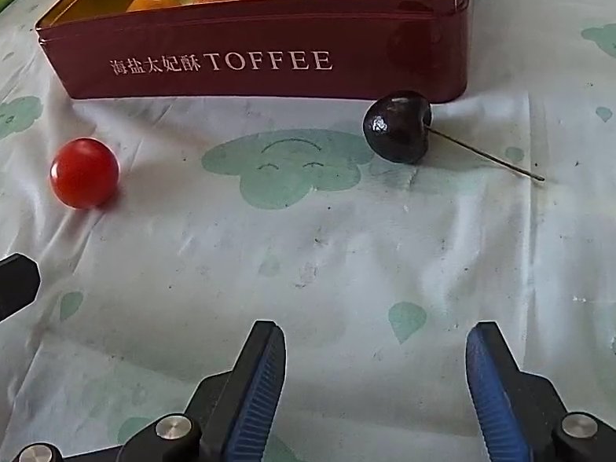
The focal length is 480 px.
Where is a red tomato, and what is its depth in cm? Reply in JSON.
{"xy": [86, 168], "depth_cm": 17.4}
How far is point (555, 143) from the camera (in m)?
0.184
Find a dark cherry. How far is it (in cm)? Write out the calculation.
Position in the image: (397, 122)
Edges: (392, 161), (400, 92)
Size in the image = sqrt((400 - 392)^2 + (161 - 92)^2) = 69 px
Actual size ≈ 2.6 cm
Distance from the camera = focal length * actual size / size in the image = 480 * 2.6 / 69 = 18.1 cm
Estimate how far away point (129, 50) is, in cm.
21.1
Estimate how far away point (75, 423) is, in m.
0.129
